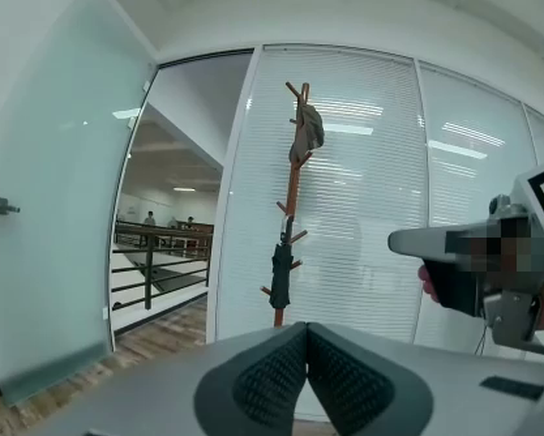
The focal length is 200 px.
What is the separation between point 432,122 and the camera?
32.29 inches

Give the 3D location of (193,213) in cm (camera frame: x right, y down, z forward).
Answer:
(-141.1, -8.6, 350.1)

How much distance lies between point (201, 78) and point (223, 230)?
168.1 cm

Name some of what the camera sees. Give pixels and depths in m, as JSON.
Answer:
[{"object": "umbrella", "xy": [281, 278], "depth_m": 0.637}]

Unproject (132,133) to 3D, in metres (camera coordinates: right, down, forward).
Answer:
(-1.051, -0.622, 1.291)

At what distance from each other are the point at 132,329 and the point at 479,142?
3021 millimetres

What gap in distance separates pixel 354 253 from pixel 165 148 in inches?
127.08

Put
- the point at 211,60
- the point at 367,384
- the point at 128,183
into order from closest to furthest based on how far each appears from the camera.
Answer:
1. the point at 367,384
2. the point at 211,60
3. the point at 128,183

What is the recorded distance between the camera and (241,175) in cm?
102.2

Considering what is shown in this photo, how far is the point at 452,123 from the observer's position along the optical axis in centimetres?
79.1

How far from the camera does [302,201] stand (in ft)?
3.093

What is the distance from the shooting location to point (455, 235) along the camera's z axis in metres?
0.130

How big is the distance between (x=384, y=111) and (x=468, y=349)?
1.413 meters

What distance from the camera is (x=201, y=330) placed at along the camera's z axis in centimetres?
177.9

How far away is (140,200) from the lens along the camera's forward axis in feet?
10.297

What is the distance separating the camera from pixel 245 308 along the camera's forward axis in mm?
926

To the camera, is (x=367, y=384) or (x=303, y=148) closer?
(x=367, y=384)

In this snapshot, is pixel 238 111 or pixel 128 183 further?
pixel 128 183
